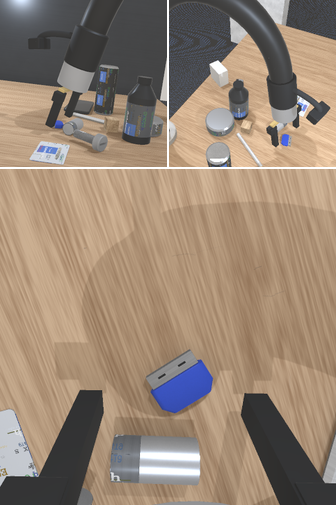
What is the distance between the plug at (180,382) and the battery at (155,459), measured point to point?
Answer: 45 mm.
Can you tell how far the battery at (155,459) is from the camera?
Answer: 146 mm.
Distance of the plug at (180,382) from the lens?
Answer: 157 mm.
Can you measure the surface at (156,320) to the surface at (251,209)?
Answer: 84 mm.
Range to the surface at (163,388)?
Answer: 157 mm.
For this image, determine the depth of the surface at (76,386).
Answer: 163 mm.
